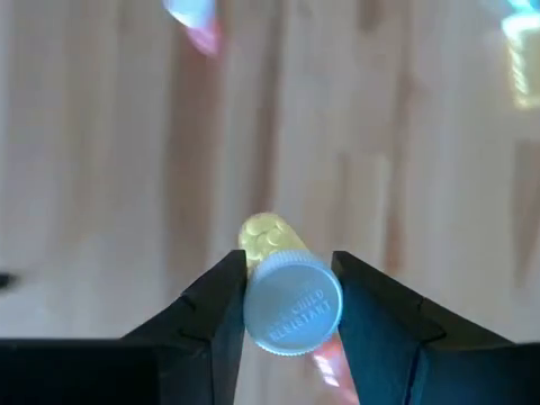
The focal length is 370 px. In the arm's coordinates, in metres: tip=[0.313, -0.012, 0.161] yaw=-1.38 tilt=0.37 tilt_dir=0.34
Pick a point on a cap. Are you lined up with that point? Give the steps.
Cap: pixel (294, 296)
Where the gripper would land: (295, 269)
Gap right in the picture ~ -0.002 m
Gap up in the picture ~ -0.003 m
Picture right, in the arm's axes = (cos(yaw), sin(yaw)) = (cos(-1.38), sin(-1.38)) = (0.190, -0.982)
Picture up, in the arm's axes = (-sin(yaw), cos(yaw)) = (0.982, 0.190)
Move = gap right * picture right + gap up * picture up = -0.002 * (0.190, -0.982) + (-0.003) * (0.982, 0.190) = (-0.003, 0.001) m
Target = tip + move = (0.313, -0.012) + (-0.003, 0.001) = (0.310, -0.011) m
Distance to move = sqrt((-0.003)**2 + 0.001**2) = 0.003 m
Lined up (within 0.02 m)? 0.003 < 0.02, so yes
